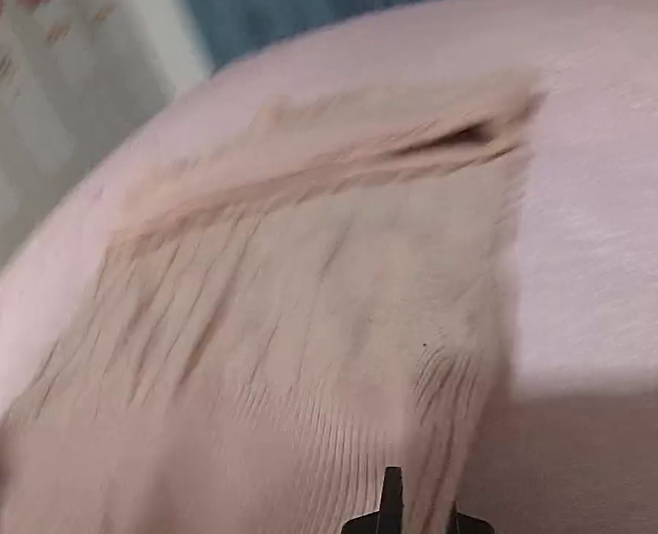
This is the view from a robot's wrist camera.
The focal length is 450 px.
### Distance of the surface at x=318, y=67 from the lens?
805 millimeters

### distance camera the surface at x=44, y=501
192 millimeters

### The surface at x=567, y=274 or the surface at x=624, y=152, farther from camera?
the surface at x=624, y=152

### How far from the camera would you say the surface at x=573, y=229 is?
201 millimeters

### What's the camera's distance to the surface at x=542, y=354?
151 millimeters

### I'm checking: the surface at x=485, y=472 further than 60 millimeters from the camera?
yes

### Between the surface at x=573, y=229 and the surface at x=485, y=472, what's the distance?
136 millimeters

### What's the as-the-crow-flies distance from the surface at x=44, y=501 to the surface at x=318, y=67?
804 millimeters

